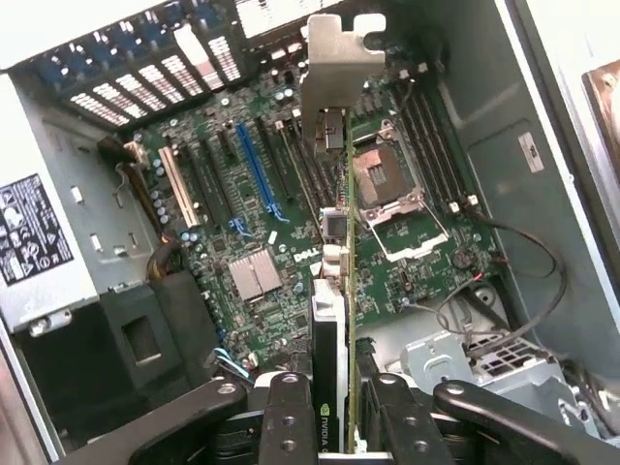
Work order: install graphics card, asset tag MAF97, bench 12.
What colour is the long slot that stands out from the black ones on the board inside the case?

The long slot that stands out is blue.

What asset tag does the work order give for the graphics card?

The work order gives the asset tag as MAF97.

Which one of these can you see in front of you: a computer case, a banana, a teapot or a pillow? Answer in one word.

Case

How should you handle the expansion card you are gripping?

Hold it gently by its edges or bracket, and avoid touching the gold contacts or pressing on its components.

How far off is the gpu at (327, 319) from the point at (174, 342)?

around 0.202 m

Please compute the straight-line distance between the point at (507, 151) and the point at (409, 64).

around 0.145 m

